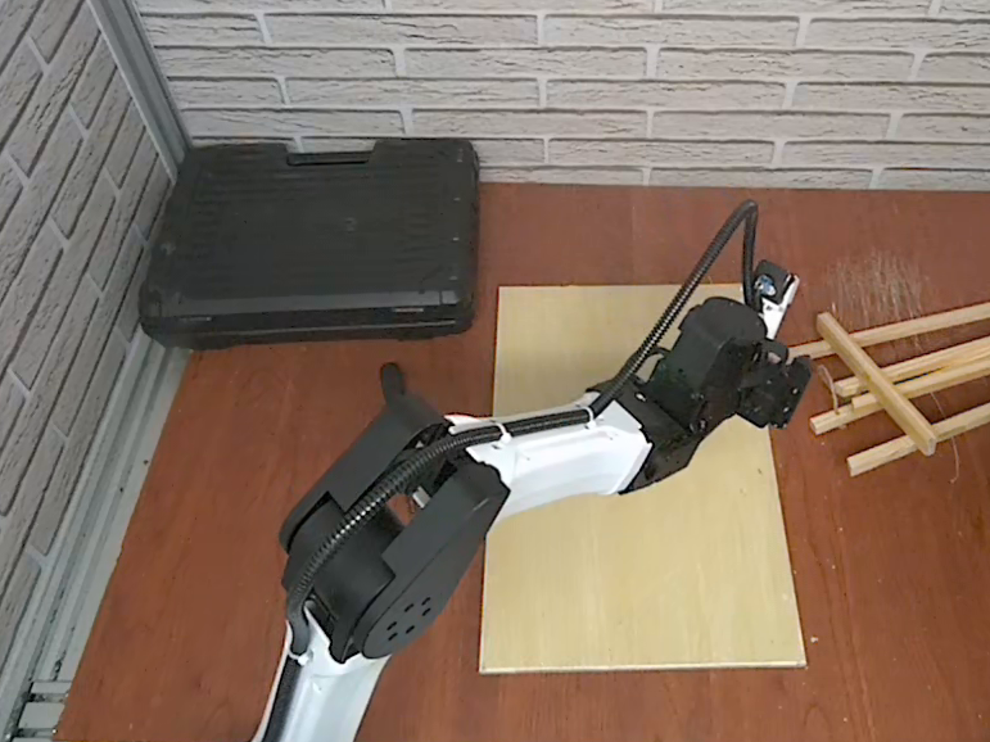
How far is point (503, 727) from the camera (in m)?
0.82
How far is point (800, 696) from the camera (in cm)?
84.2
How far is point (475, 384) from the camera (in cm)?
103.5
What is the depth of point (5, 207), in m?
0.86
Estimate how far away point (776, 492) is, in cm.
95.7
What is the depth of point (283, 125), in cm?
118.8
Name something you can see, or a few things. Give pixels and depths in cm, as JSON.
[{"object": "black plastic tool case", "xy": [262, 247], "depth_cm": 107.3}]
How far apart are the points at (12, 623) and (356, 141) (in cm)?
65.0
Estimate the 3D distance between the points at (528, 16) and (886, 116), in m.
0.47
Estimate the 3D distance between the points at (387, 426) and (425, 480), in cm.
4.5
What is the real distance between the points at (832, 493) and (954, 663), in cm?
19.2
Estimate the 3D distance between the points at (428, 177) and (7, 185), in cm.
45.5
